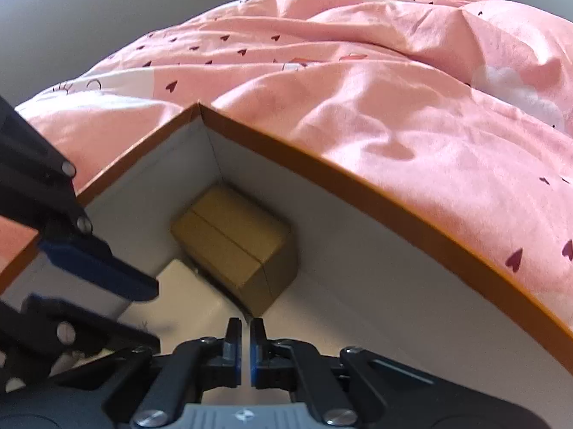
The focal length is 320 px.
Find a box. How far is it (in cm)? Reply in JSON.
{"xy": [244, 247], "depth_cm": 17.3}
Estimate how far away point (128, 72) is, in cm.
31.5
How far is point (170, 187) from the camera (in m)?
0.174
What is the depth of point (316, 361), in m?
0.084
